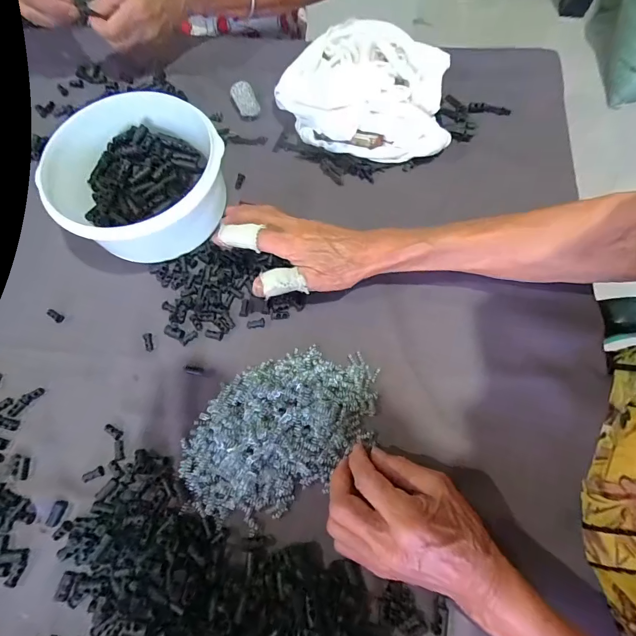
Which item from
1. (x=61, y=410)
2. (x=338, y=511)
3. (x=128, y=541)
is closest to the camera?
(x=338, y=511)

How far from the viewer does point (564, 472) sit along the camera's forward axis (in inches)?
11.81

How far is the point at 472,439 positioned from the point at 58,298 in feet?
1.376

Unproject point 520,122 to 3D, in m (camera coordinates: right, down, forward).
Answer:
(0.235, -0.227, 0.429)

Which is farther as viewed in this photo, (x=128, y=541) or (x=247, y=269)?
(x=247, y=269)

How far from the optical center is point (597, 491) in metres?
0.270

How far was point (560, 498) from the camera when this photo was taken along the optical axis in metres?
0.295

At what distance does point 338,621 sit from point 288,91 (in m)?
0.503

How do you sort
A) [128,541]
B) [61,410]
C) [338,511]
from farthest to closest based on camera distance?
[61,410] → [128,541] → [338,511]

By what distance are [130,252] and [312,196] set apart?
20.2cm

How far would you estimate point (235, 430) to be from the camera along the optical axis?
30.9cm

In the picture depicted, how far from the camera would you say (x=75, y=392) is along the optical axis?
1.141 ft

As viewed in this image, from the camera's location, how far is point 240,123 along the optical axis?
0.446 metres

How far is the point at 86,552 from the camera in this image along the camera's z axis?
0.288 meters

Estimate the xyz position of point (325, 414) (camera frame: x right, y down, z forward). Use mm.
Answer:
(7, 83, 319)

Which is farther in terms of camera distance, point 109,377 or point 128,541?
point 109,377

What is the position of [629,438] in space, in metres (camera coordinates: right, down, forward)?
(0.223, 0.086, 0.265)

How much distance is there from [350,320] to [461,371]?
112 mm

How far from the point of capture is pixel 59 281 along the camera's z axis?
0.380 metres

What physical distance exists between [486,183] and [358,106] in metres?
0.170

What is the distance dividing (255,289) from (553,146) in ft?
1.237

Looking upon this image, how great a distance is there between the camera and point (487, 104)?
442 mm
